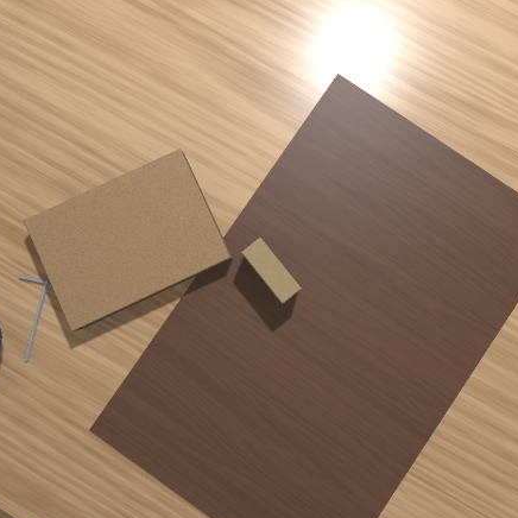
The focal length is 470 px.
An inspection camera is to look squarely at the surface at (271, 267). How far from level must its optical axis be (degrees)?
90
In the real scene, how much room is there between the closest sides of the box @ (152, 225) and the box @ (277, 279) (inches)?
0.4
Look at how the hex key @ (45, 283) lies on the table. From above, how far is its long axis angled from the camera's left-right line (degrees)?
77
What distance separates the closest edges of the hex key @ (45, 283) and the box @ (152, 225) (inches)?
0.4
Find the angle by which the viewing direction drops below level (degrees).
87
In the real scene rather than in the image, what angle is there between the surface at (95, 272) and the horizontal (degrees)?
0
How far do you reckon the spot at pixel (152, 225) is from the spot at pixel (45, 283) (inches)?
4.6
